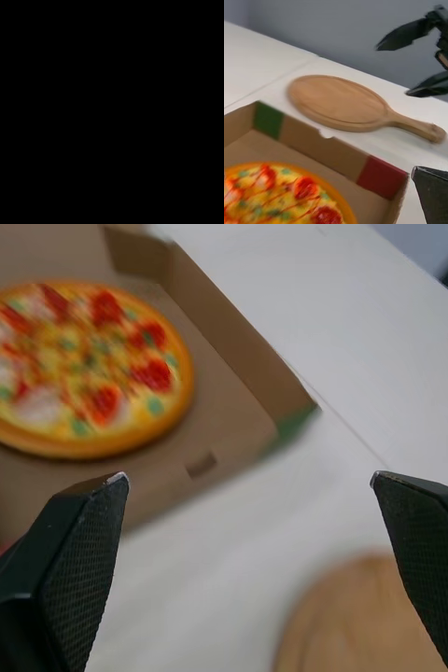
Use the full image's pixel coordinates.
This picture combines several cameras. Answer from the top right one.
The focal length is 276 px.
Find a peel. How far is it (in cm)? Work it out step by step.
Pixel: (343, 105)
Endpoints: (287, 89), (447, 134)
Span in pixels = √((447 - 287)² + (134 - 89)²) = 166 px
Physical span ≈ 28.9 cm
Depth = focal length · physical span / span in pixels = 276 · 28.9 / 166 = 48.1 cm
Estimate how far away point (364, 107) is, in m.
0.497
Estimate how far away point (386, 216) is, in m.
0.284
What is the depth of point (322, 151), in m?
0.330
